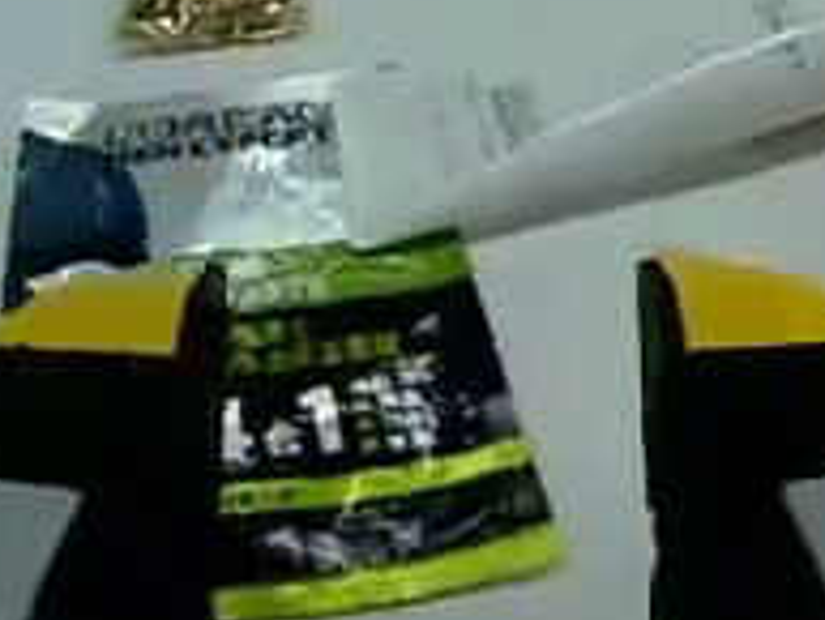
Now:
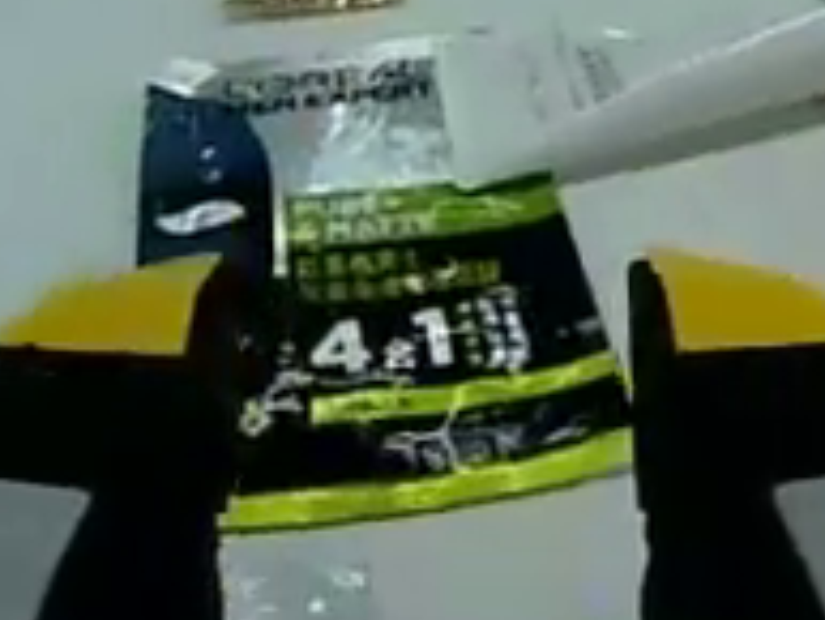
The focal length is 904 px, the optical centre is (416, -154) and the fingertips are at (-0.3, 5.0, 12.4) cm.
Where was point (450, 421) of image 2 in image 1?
[343, 515]
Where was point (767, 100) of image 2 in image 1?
[708, 140]
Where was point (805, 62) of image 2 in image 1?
[751, 96]
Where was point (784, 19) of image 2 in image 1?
[728, 48]
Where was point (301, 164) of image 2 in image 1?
[183, 220]
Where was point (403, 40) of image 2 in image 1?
[303, 78]
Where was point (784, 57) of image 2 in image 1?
[727, 92]
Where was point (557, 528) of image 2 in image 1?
out of view
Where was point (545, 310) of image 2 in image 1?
[450, 387]
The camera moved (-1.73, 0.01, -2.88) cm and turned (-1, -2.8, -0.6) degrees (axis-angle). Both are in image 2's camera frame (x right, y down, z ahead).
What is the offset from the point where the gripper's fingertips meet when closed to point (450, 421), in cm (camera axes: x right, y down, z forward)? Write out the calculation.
Match in image 1: (343, 515)
Lens distortion: too large to triangulate
Depth by eye: about 17.6 cm
Right of the camera: about 0.8 cm
Down from the camera: about 13.1 cm
From the fingertips = (right, down, depth) - fingertips = (0.8, 13.1, 17.6) - (-0.3, 5.0, 12.4) = (1.1, 8.1, 5.2) cm
Is that point where the fingertips would close? no
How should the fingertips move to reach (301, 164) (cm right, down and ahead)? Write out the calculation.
Match in image 1: (183, 220)
Lens distortion: too large to triangulate
Depth by eye: about 24.8 cm
Right of the camera: about -3.3 cm
Down from the camera: about 9.2 cm
From the fingertips = (right, down, depth) - fingertips = (-3.3, 9.2, 24.8) - (-0.3, 5.0, 12.4) = (-3.0, 4.2, 12.4) cm
Is that point where the fingertips would close? no
